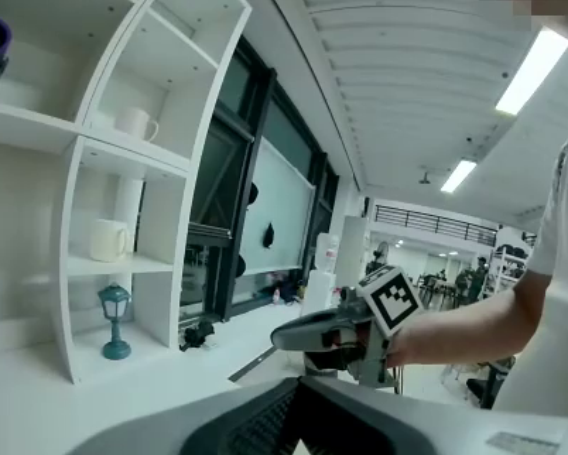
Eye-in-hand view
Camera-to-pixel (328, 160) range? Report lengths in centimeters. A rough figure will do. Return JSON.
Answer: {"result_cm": 361}
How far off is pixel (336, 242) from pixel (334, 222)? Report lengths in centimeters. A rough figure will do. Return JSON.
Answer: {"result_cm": 141}
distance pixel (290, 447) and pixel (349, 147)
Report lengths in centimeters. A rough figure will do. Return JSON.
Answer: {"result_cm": 358}
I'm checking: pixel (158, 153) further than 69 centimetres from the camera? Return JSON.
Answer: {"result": false}
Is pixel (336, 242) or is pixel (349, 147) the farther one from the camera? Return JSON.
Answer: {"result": "pixel (349, 147)"}
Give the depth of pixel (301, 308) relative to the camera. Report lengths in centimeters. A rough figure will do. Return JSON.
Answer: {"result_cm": 250}
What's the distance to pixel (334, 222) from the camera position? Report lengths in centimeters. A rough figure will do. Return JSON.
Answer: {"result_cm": 401}
